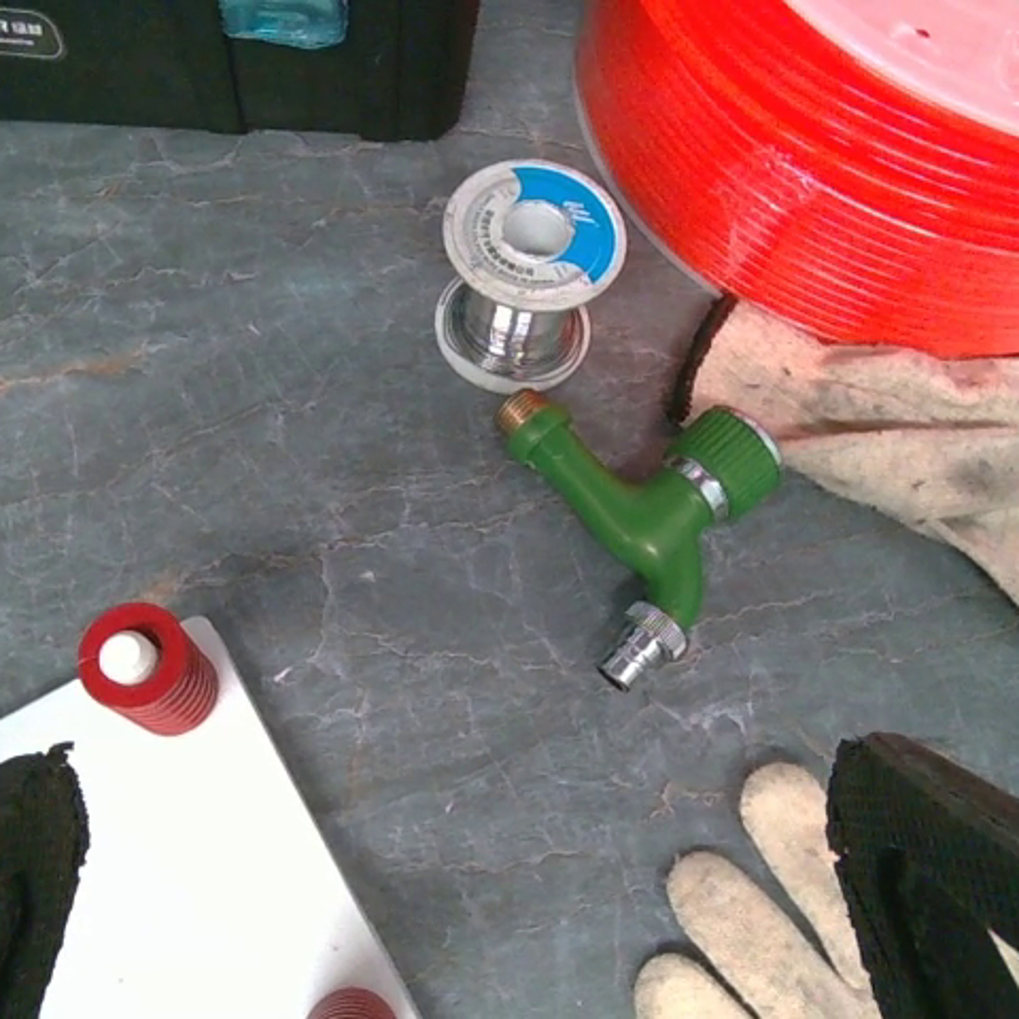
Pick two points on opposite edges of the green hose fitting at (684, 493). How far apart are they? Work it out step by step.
Physical size: about 7.0 cm
Endpoints: (593, 532), (777, 454)
Apparent size = sqrt((777 - 593)^2 + (532 - 454)^2) = 200 px
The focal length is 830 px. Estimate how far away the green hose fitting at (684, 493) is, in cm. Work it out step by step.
Distance from the camera = focal length * physical size / apparent size = 830 * 7.0 / 200 = 29.1 cm
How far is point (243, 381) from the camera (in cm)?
32.9
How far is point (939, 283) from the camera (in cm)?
30.1
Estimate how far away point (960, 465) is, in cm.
30.5
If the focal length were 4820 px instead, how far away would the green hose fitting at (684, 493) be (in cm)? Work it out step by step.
Distance from the camera = focal length * physical size / apparent size = 4820 * 7.0 / 200 = 168.7 cm
